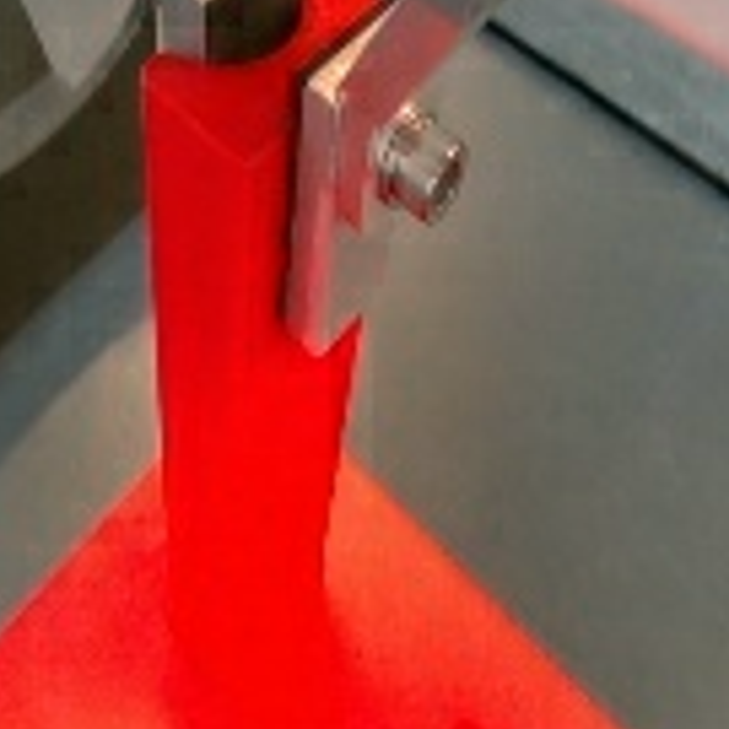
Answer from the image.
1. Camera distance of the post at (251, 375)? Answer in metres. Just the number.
0.147
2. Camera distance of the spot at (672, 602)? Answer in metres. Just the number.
0.305
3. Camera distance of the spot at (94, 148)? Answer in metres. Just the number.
0.316
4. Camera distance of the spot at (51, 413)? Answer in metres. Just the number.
0.306
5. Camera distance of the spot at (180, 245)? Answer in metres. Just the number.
0.135
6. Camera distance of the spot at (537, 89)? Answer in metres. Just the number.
0.422
